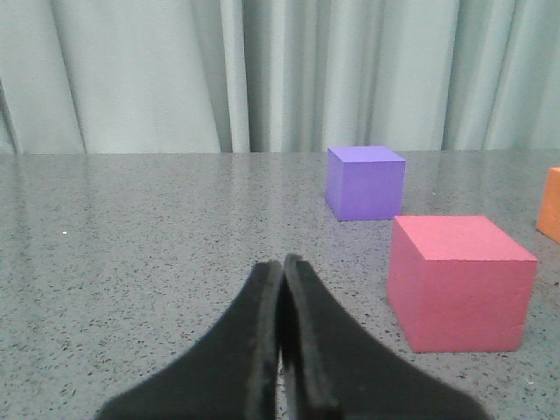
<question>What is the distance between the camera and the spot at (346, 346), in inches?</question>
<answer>Its depth is about 2.9 inches.</answer>
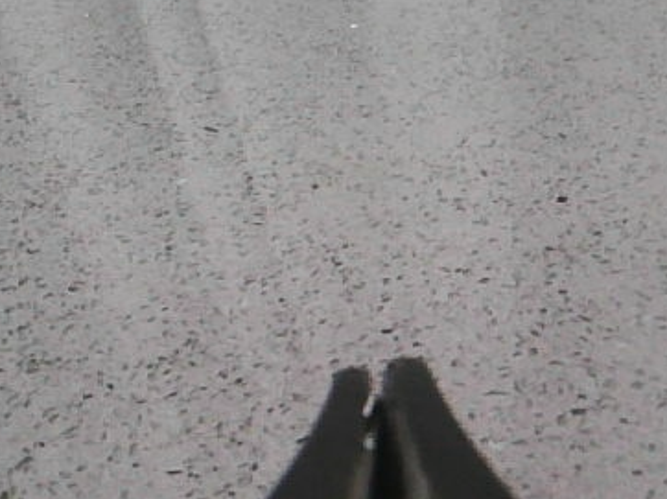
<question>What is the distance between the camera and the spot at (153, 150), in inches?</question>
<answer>Its depth is about 12.1 inches.</answer>
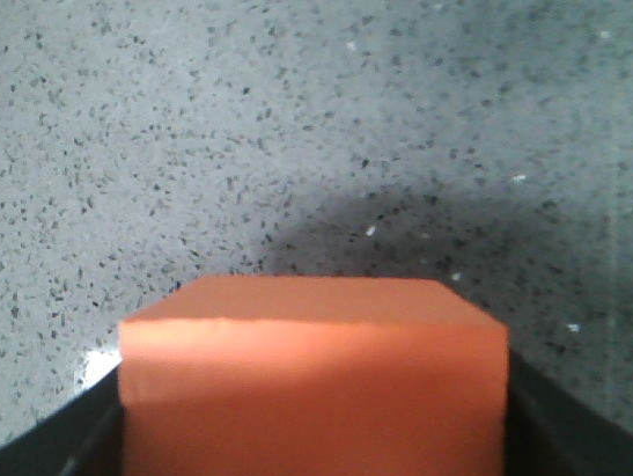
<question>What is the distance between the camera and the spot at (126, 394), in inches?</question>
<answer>Its depth is about 3.4 inches.</answer>
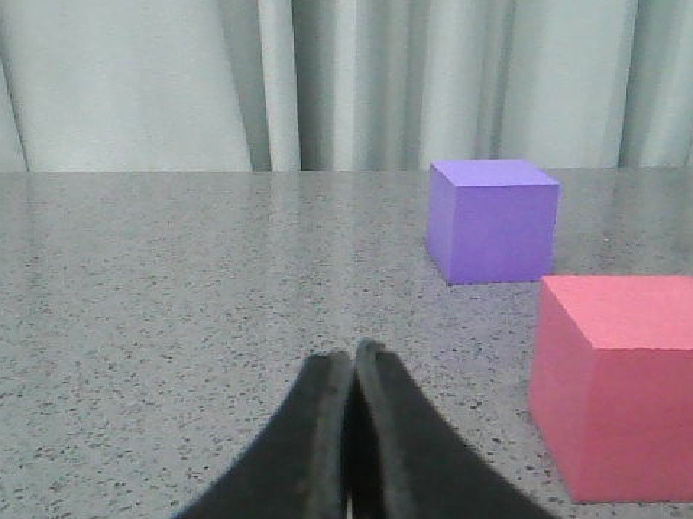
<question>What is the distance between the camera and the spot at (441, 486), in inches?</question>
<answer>Its depth is about 3.0 inches.</answer>
